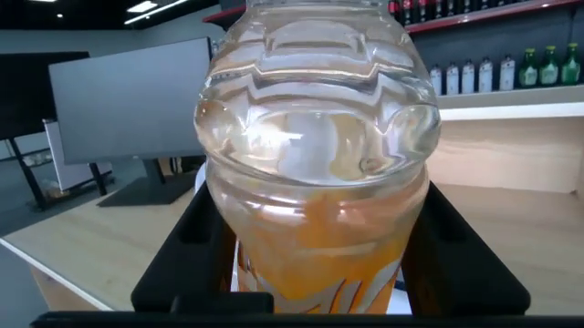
Pixel (547, 269) has a depth from the camera of 37 cm.
Measured from the camera, the farther of pixel (543, 300) and pixel (106, 248) is pixel (106, 248).
The depth of pixel (99, 153) is 91 cm.
Of pixel (515, 34) and pixel (572, 243), the one farther from the camera is pixel (515, 34).
The distance between the camera and pixel (151, 230) comes out to 64 cm.
